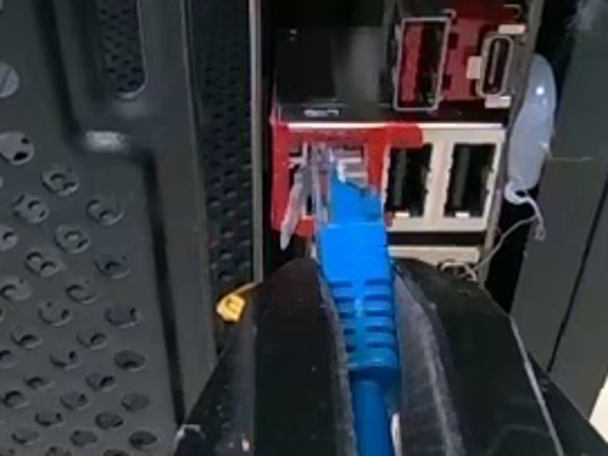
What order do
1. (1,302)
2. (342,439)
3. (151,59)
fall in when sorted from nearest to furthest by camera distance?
(342,439) → (151,59) → (1,302)

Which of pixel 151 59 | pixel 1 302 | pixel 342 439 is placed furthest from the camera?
pixel 1 302

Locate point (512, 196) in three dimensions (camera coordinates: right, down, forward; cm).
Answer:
(2.9, -0.4, 12.7)

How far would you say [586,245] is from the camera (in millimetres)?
135

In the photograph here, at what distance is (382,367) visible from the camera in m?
0.085

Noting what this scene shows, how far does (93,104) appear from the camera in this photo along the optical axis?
4.47 inches

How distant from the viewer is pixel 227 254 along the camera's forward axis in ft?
0.442

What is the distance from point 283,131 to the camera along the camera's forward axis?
0.120m

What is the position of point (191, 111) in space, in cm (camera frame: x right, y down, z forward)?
(-1.5, -1.5, 11.6)

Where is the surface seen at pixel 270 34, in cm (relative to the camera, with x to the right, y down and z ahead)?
(-0.5, -2.7, 12.3)

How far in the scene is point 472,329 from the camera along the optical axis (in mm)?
77

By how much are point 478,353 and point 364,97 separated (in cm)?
5.8

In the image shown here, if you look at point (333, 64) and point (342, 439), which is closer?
point (342, 439)

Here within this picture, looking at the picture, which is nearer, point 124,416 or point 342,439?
point 342,439

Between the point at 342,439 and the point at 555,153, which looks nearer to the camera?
the point at 342,439

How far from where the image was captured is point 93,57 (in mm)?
109

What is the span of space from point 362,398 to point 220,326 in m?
0.061

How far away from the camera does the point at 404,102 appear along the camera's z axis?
0.393 ft

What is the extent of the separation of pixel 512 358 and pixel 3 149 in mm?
74

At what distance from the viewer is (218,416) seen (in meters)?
0.069

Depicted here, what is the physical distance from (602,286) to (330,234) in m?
0.059
